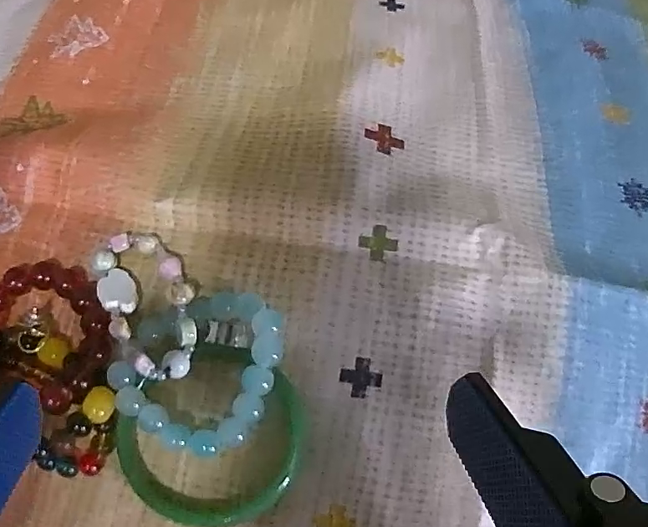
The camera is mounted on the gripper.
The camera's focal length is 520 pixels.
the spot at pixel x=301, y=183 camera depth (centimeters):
22.4
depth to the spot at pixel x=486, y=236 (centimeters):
21.4
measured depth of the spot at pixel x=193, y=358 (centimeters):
19.6
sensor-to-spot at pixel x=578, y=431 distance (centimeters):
18.6
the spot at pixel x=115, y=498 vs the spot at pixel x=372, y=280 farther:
spot at pixel x=372, y=280
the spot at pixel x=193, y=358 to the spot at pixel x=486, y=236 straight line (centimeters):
13.1
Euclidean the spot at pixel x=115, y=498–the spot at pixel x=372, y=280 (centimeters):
13.4
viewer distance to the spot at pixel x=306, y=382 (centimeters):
19.3
